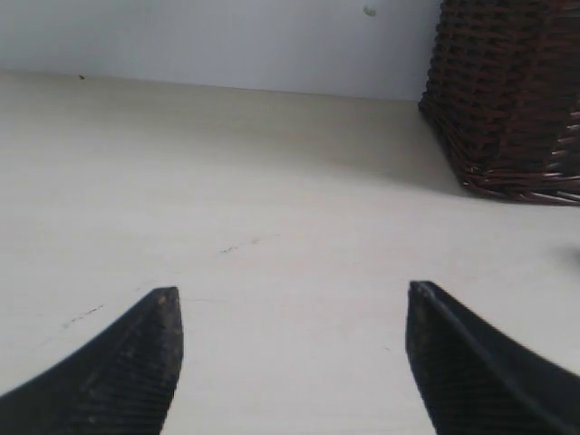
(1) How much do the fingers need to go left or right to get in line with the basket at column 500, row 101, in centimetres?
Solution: 21.1 centimetres to the right
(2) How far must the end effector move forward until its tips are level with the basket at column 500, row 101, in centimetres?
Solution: 35.5 centimetres
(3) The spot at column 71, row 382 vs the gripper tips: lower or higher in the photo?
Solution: lower
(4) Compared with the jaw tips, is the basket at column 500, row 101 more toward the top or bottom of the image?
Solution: top
